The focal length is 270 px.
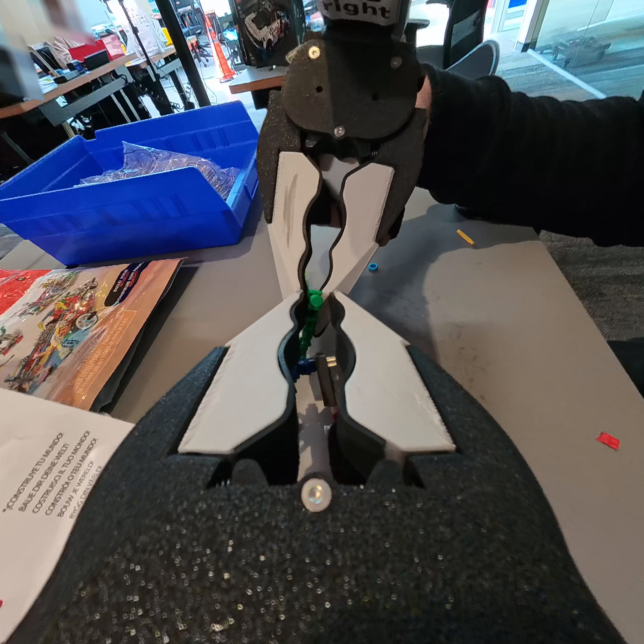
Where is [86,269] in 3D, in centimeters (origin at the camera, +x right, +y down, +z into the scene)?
(-30.8, -6.8, 35.3)

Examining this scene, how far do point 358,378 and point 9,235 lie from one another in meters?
3.330

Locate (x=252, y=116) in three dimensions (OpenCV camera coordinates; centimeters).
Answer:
(-65.4, -193.0, 253.8)

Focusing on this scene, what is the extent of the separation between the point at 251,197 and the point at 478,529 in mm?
389

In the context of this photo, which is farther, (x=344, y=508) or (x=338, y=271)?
(x=338, y=271)

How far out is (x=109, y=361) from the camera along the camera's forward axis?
241 millimetres

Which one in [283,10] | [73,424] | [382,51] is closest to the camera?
[73,424]

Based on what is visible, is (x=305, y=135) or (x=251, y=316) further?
(x=251, y=316)

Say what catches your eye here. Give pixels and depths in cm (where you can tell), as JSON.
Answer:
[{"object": "instruction sheet", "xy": [42, 470], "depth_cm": 10.0}, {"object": "blue bin", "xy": [139, 209], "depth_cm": 30.5}, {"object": "green rod", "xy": [308, 324]}, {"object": "printed parts bag", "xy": [69, 324], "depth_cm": 29.9}, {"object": "black sleeve", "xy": [522, 157], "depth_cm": 22.7}]

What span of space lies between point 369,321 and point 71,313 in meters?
0.367

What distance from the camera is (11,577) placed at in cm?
8.6

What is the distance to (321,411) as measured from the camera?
20.3 cm

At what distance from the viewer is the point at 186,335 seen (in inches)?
10.70

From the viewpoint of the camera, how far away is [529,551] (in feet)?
0.155

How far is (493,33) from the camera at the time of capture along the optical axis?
3.199 meters

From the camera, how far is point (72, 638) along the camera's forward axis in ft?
0.120

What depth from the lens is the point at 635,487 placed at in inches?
5.84

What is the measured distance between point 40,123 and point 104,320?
2.252m
